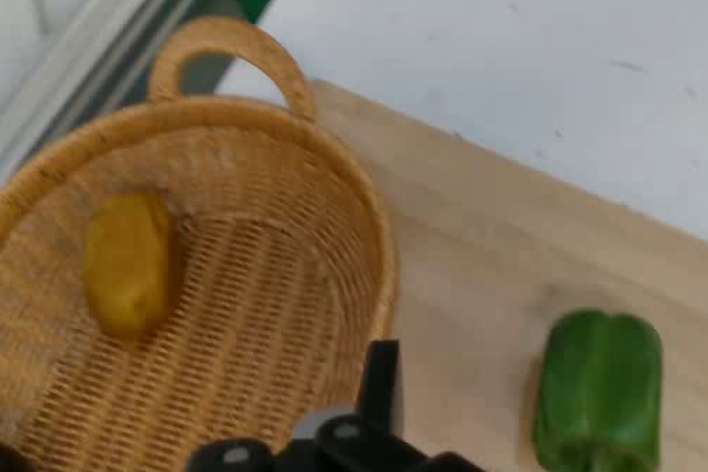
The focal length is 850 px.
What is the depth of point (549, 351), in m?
0.444
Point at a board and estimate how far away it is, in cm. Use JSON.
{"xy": [458, 274], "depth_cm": 53.0}
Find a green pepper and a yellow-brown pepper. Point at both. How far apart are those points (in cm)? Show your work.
Green pepper: pixel (599, 399), depth ≈ 41.6 cm
Yellow-brown pepper: pixel (127, 263), depth ≈ 49.2 cm
Gap in the image plane ≈ 26.3 cm
Depth gap = 49.2 - 41.6 = 7.6 cm
Straight-line distance = √(gap in the image plane² + depth gap²) = √(26.3² + 7.6²) = 27.4 cm
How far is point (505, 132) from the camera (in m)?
0.603
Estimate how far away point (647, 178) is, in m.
0.567
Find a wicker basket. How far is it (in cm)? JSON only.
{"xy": [257, 303], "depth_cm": 53.3}
